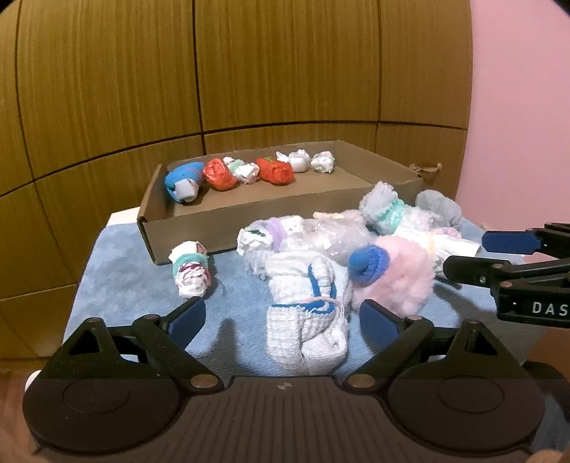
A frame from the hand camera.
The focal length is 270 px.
Work out how far the blue cloth at pixel (x=118, y=271) is from the cardboard box at pixel (x=221, y=223).
a: 12.2 cm b: 25.2 cm
a

Work out how far the spot at (x=103, y=336) is from the spot at (x=385, y=329).
a: 19.0 cm b: 11.3 cm
b

Work out how far the spot at (x=416, y=73) is from the spot at (x=355, y=103).
a: 16.8 cm b: 35.5 cm
a

Work out how far the spot at (x=388, y=360) is from the spot at (x=140, y=149).
a: 75.4 cm b: 43.8 cm
b

